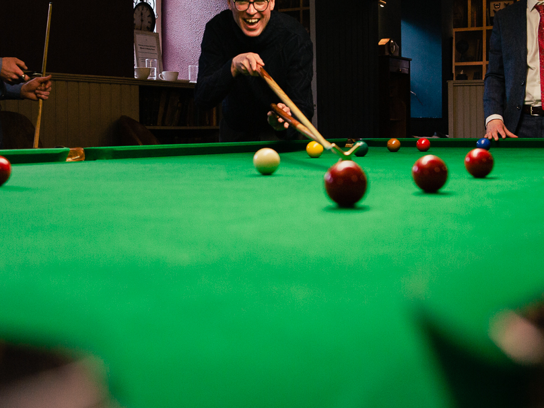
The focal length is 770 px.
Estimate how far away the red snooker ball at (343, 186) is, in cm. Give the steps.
Edge pixels: (345, 160), (345, 207)
Actual size ≈ 7.3 cm
Size in the image = 207 − 160 = 47 px
Depth = focal length × actual size / size in the image = 770 × 7.3 / 47 = 119.6 cm
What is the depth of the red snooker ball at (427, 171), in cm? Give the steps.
Edge pixels: (430, 154), (430, 193)
Actual size ≈ 7.0 cm
Size in the image = 193 − 154 = 39 px
Depth = focal length × actual size / size in the image = 770 × 7.0 / 39 = 138.2 cm
